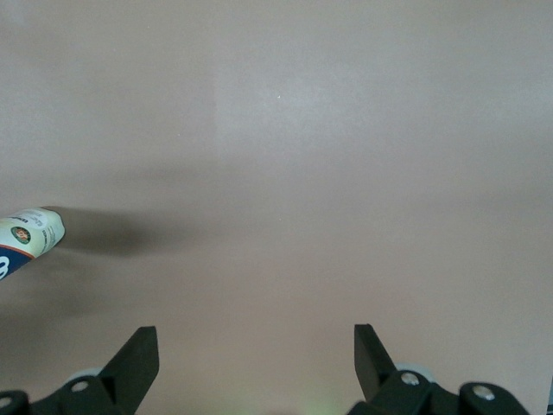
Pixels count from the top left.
Depth of the surface at (x=251, y=201) from the viewer?
60.9 centimeters
Okay, the surface at (x=352, y=331) versus the surface at (x=219, y=184): which one's closer to the camera?
the surface at (x=219, y=184)
The surface at (x=116, y=160) is how far from the camera?
56.3 centimeters
Distance of the surface at (x=422, y=307) from the lens?
70.8 centimeters
Tell me the distance from the viewpoint to the surface at (x=131, y=17).
52.0 centimeters
How far do you reckon the surface at (x=131, y=17) is from the surface at (x=159, y=277)?
43.9 centimeters
Depth reading at the surface at (x=159, y=277)?
61.7 centimeters
